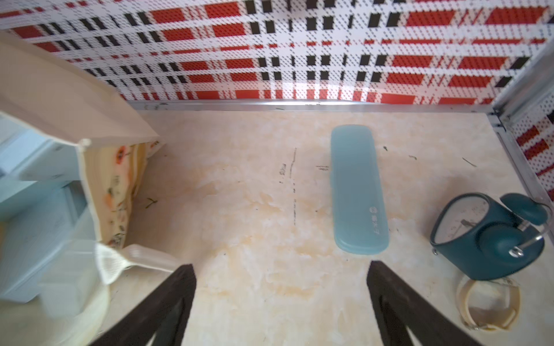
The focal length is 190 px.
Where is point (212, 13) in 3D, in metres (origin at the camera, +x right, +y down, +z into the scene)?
(-0.128, -0.280, 0.372)

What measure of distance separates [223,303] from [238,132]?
11.83 inches

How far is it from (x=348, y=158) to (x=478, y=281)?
213 mm

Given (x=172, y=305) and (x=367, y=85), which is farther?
(x=367, y=85)

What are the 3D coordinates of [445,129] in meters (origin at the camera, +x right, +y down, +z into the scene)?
(0.312, -0.070, 0.364)

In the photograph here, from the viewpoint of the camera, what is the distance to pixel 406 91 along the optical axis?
418mm

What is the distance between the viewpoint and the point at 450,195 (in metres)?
0.304

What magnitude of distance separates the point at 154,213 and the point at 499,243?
0.477 m

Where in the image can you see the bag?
(60, 99)

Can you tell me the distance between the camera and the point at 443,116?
1.249 ft

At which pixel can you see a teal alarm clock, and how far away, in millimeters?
[491, 236], 196 millimeters

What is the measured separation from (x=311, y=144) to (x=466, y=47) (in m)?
0.306

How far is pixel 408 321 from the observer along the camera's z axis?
0.070 meters

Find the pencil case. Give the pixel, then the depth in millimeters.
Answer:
(356, 192), 309 millimeters

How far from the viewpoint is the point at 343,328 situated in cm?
24.0

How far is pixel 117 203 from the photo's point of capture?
220mm

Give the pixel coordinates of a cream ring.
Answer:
[488, 302]

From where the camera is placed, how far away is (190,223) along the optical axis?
1.110 ft

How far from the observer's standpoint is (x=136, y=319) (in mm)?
69

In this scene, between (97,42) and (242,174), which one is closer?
(242,174)
